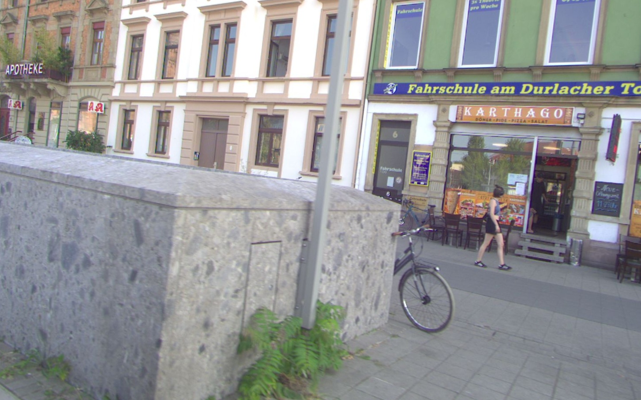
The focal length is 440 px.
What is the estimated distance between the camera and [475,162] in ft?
57.9

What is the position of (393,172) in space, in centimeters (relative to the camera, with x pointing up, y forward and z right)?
(86, 1387, 233)

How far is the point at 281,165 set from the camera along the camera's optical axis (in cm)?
1603

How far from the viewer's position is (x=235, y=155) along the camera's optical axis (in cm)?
1701

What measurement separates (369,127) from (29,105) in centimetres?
2277

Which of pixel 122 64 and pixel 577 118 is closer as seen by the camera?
pixel 577 118

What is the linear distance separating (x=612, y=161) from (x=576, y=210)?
1498mm

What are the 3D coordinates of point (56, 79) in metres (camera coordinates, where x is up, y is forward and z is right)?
(6.17, 23.32, -13.97)

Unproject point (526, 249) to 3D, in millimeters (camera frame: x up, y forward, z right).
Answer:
(-1213, 11095, 5330)

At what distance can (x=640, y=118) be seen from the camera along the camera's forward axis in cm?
1023

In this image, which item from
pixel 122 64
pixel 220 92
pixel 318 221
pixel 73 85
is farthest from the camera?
pixel 73 85

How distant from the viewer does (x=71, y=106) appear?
23.4 metres

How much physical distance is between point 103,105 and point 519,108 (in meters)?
19.1

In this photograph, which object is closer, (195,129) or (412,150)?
(412,150)

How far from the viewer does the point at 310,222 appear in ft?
10.7

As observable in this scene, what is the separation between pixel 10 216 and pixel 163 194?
1566mm

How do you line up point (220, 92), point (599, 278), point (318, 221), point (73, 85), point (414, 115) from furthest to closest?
point (73, 85) > point (220, 92) > point (414, 115) > point (599, 278) > point (318, 221)

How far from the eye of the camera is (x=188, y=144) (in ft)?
60.5

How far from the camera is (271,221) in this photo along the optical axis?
2.87 meters

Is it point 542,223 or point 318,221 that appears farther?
point 542,223

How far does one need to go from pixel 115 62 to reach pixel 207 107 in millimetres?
7223

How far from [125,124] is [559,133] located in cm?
1891

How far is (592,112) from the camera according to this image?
1067cm
